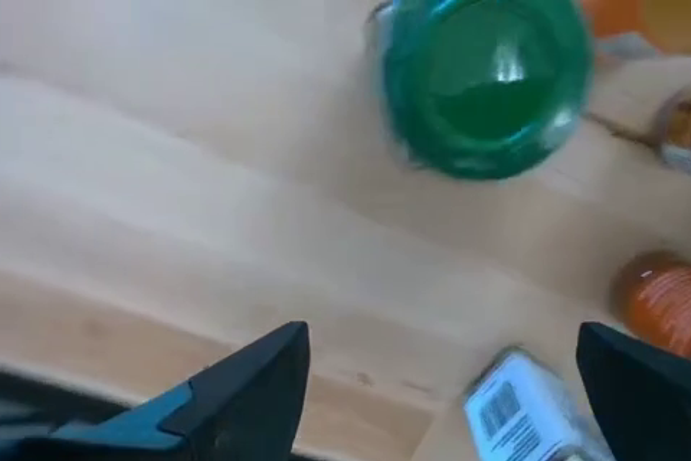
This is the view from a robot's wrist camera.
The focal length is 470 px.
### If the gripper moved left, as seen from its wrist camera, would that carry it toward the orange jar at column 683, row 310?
no

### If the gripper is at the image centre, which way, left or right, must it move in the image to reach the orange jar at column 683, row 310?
right

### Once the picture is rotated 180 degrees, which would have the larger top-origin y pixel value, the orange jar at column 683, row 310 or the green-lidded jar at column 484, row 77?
the green-lidded jar

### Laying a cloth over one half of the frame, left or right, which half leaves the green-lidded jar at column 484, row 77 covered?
right

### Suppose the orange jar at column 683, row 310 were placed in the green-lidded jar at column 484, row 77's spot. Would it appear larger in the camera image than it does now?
yes

